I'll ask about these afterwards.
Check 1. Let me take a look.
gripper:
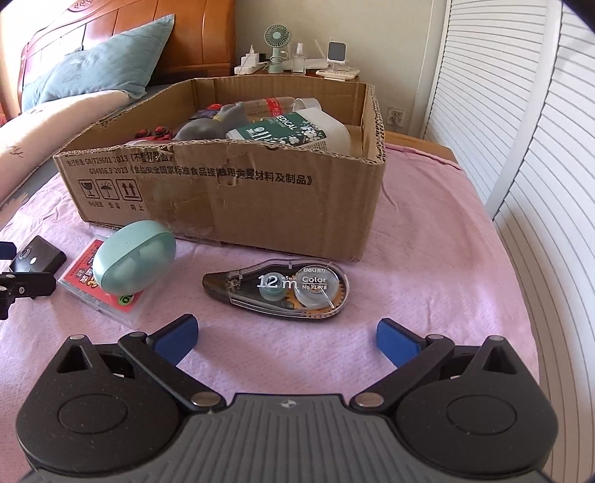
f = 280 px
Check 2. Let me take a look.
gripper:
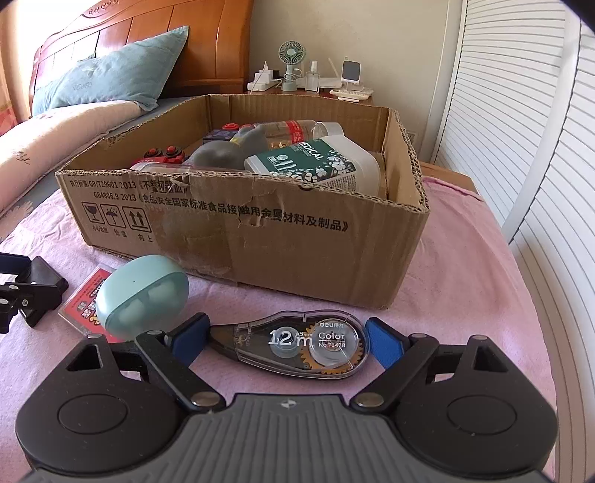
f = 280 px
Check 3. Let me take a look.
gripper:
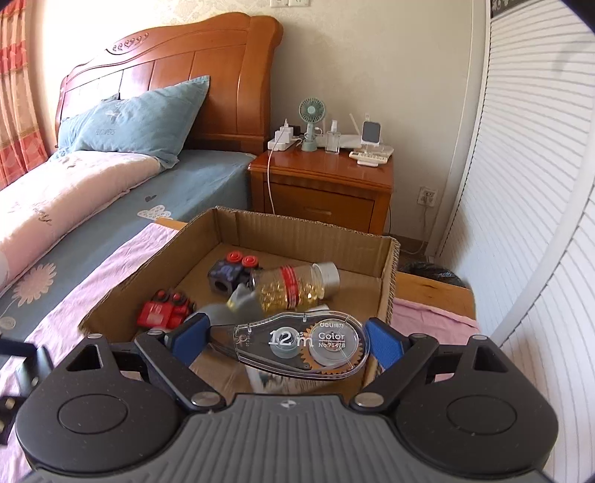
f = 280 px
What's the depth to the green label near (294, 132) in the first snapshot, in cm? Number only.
19.1
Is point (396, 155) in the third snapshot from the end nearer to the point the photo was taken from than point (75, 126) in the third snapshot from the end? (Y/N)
Y
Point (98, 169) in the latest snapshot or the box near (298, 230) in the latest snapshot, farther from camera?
point (98, 169) in the latest snapshot
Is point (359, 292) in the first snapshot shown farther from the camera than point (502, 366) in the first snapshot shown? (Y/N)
Y
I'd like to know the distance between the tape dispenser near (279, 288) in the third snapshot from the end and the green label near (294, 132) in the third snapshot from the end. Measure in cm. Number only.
11.6
